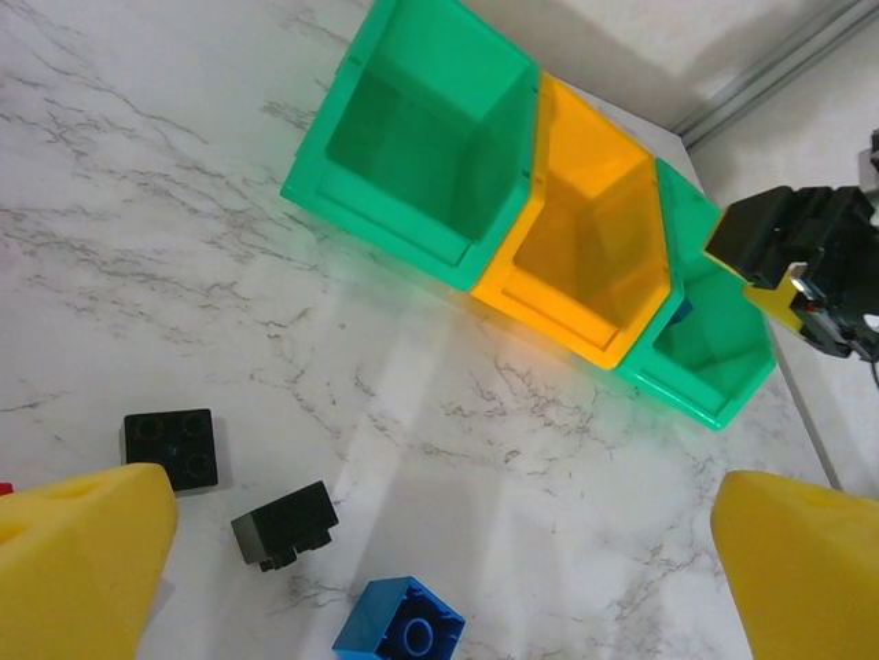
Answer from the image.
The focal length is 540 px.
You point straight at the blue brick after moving 1.7 cm left and 13.2 cm down.
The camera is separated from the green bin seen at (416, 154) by 38.6 cm.
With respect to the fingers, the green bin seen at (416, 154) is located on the left.
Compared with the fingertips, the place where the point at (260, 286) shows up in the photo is higher.
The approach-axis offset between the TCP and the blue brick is 5.8 cm.
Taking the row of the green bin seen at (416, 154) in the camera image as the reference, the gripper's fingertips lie below it.
